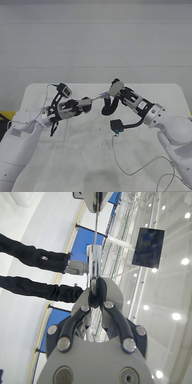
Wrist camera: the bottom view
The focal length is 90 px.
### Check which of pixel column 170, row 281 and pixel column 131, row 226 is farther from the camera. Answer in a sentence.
Checking pixel column 170, row 281 against pixel column 131, row 226, the farther from the camera turns out to be pixel column 131, row 226.

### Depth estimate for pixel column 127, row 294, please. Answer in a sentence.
Pixel column 127, row 294 has a depth from the camera of 14.1 feet.

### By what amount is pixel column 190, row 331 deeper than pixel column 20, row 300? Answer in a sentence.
The extra depth of pixel column 190, row 331 over pixel column 20, row 300 is 4.5 feet.

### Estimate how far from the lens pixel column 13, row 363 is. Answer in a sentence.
From the viewpoint of this photo, pixel column 13, row 363 is 5.4 feet away.

